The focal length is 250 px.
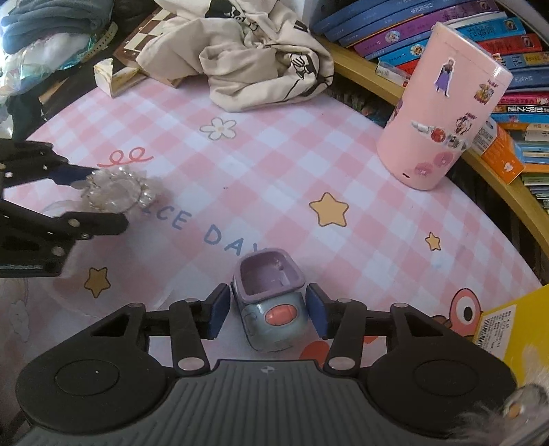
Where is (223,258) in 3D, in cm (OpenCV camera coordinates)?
(-3.1, 2.1, 18.9)

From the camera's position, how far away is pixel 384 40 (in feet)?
0.850

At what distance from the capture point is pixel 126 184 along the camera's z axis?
0.586 ft

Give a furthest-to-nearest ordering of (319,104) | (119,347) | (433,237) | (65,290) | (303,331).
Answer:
(319,104), (433,237), (65,290), (303,331), (119,347)

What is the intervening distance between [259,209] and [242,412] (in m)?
0.178

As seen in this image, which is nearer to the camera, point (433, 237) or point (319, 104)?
point (433, 237)

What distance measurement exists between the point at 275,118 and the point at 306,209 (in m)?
0.121

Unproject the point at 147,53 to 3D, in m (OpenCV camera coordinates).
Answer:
(-0.130, -0.196, 0.214)

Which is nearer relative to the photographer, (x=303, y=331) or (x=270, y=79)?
(x=303, y=331)

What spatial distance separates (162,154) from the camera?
0.234m

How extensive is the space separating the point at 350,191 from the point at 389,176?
0.182 feet

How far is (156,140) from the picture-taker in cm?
24.3

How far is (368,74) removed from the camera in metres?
0.273

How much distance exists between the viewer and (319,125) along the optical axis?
26.8cm

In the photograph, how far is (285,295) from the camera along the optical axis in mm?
124

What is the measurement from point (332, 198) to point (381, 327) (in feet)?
0.512

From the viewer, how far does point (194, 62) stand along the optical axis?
25.6 centimetres

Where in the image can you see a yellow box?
(508, 329)
